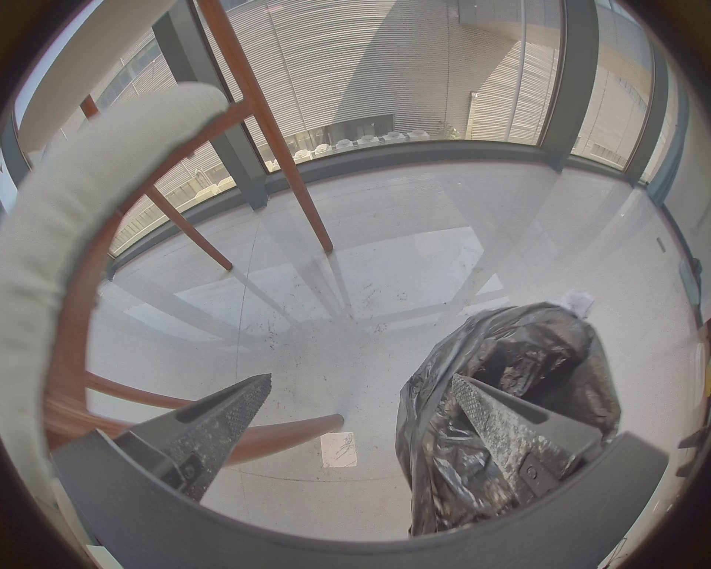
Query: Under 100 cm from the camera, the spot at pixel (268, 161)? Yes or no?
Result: Yes
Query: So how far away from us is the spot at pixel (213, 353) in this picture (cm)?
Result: Depth: 43.6 cm.
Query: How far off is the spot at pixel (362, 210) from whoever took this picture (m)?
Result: Looks like 0.608 m.
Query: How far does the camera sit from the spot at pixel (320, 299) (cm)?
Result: Close to 47.4 cm.
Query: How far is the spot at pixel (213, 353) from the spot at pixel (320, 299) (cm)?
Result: ~33.7 cm
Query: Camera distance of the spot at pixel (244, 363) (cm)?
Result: Estimated at 41.6 cm.
